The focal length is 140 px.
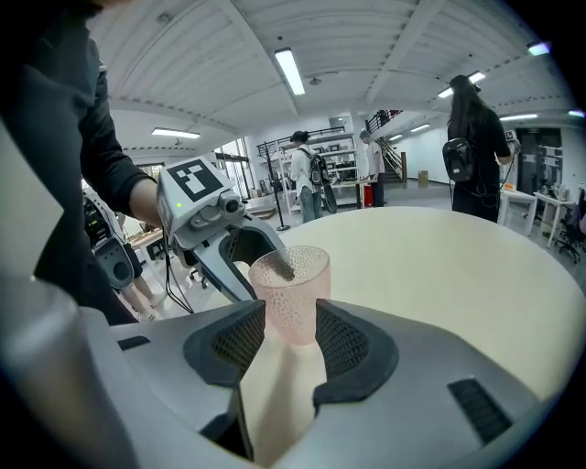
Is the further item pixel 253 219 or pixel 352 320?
pixel 253 219

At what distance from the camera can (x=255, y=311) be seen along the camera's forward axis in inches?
3.72

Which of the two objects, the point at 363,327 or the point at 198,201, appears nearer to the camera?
the point at 363,327

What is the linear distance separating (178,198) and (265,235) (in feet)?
0.396

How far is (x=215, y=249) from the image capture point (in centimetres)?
14.5

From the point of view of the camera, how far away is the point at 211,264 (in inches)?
5.30

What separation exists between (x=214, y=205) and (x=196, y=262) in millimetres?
73

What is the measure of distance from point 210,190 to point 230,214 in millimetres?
39

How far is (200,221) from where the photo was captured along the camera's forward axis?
0.141 meters

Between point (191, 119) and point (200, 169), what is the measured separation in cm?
365.9

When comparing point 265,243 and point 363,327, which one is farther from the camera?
point 265,243

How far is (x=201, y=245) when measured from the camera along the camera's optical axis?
140 mm

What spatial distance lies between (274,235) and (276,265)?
0.055 m

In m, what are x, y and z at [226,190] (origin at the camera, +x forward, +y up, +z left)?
(0.165, 0.052, 0.083)

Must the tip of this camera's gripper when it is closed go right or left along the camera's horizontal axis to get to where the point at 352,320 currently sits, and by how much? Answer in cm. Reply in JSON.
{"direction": "right", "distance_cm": 4.4}

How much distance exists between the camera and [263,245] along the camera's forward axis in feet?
0.669

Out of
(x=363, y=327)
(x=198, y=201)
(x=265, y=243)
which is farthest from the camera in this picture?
(x=265, y=243)

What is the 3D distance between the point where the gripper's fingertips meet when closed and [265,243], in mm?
105

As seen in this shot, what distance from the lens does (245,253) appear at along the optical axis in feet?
0.698

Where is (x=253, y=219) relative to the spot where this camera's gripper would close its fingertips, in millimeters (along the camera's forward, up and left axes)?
(98, 71, 50)

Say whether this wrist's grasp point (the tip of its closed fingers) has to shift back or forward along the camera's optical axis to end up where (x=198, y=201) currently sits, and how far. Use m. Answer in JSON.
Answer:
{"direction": "forward", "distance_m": 0.025}

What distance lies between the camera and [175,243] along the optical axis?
13.6cm

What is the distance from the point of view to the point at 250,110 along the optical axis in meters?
2.562

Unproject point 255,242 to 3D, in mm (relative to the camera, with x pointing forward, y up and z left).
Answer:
(204, -17, 53)

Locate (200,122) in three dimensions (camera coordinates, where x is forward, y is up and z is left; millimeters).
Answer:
(2341, 2498, 2064)

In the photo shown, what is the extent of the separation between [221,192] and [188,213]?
0.049 metres

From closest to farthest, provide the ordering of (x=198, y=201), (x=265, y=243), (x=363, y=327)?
(x=363, y=327), (x=198, y=201), (x=265, y=243)
